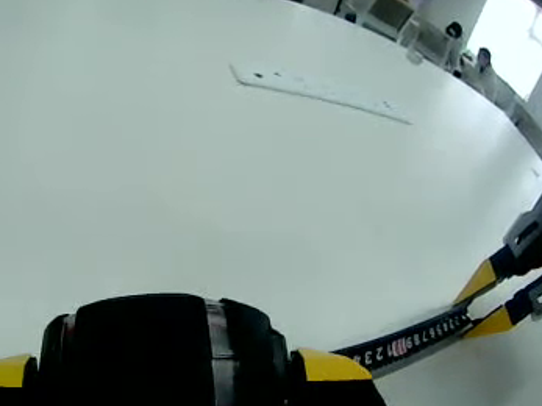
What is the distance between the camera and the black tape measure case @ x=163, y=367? Roughly 68 mm.
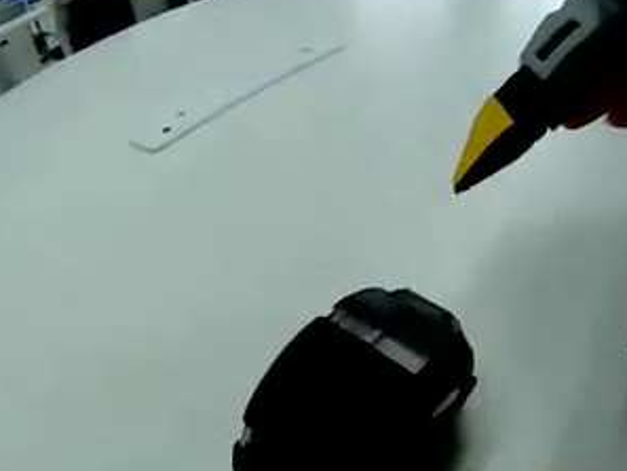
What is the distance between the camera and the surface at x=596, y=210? Roughly 268 mm.
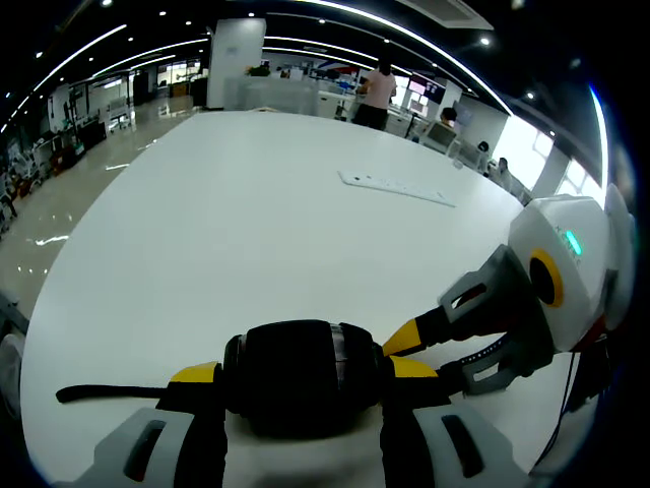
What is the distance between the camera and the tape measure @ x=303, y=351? Roughly 73 mm.
